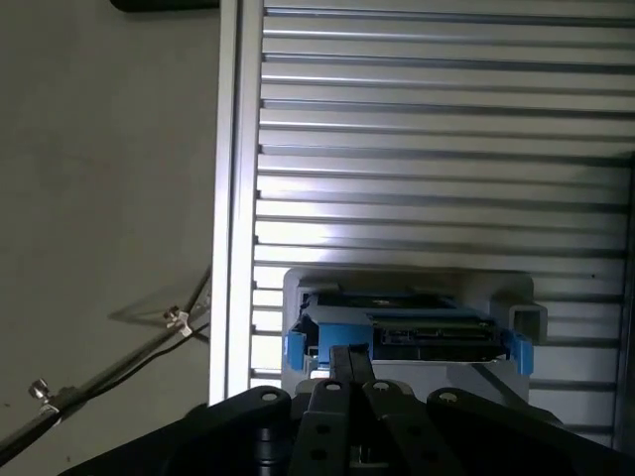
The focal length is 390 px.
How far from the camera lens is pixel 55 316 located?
120.1 cm

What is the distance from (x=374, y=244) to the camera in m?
0.35

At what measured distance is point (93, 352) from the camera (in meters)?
1.20

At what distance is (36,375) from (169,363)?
42.3 centimetres

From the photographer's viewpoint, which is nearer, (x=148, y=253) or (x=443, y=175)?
(x=443, y=175)

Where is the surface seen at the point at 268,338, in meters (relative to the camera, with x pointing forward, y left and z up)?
(0.350, 0.043, -0.085)

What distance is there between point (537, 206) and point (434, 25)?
18.4cm

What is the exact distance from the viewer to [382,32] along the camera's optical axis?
1.134ft

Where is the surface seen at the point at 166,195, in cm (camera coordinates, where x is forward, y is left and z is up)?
(118.9, 45.7, 14.4)

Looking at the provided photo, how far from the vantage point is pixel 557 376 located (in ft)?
1.14

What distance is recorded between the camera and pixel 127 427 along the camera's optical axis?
3.962ft

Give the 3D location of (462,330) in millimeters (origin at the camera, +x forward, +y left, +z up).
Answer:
(198, -74, -44)

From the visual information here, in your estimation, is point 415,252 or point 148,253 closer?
point 415,252

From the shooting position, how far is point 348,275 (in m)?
0.35

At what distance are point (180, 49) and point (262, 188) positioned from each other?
105.4cm

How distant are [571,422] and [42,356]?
1392 millimetres

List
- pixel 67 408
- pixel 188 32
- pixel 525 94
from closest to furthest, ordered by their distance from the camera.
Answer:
pixel 525 94, pixel 67 408, pixel 188 32

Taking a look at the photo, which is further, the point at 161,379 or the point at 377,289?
the point at 161,379

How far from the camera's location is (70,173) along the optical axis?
1.19m

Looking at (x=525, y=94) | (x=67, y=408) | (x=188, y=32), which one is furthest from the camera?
(x=188, y=32)

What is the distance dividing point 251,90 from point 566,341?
0.36 metres

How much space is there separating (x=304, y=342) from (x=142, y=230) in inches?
44.73

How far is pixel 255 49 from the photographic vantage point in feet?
1.15
